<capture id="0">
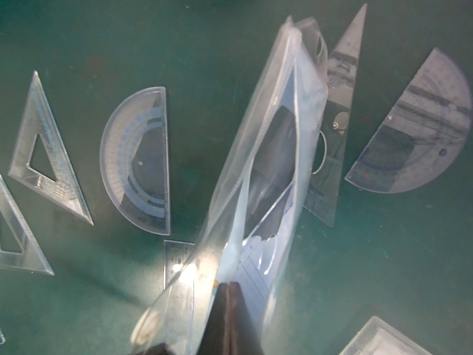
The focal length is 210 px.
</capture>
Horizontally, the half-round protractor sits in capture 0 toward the left.
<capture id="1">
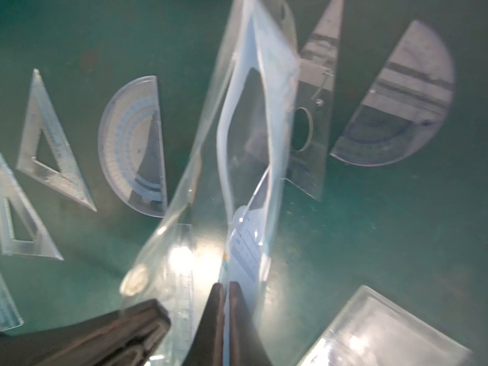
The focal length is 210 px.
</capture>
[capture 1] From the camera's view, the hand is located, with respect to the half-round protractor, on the right.
